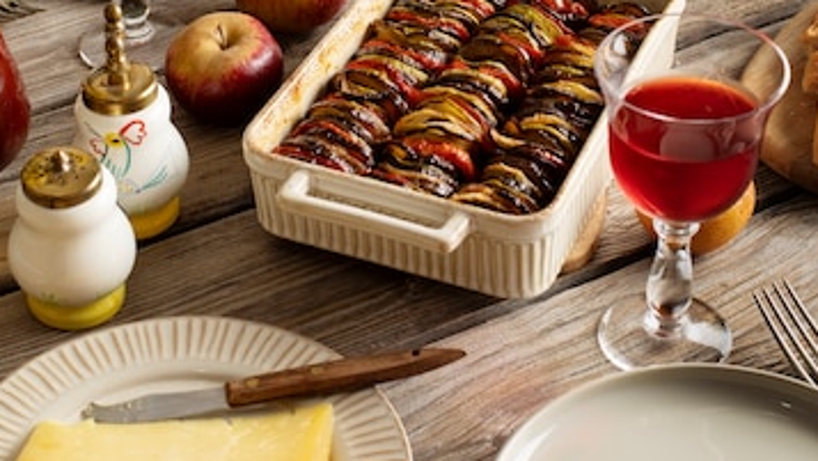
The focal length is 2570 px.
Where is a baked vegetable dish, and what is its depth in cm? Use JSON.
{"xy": [466, 92], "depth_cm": 130.9}
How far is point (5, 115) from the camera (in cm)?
133.6
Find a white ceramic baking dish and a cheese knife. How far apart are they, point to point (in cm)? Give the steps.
White ceramic baking dish: at (422, 214), depth ≈ 122.8 cm
Cheese knife: at (276, 388), depth ≈ 117.6 cm
Difference in the image plane ≈ 10.0 cm
Depth difference = 122.8 - 117.6 = 5.2 cm
Straight-line distance = √(difference in the image plane² + depth difference²) = √(10.0² + 5.2²) = 11.3 cm
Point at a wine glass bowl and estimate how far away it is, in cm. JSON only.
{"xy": [679, 166], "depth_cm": 117.2}
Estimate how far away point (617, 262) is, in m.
1.30
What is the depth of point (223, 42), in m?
1.40
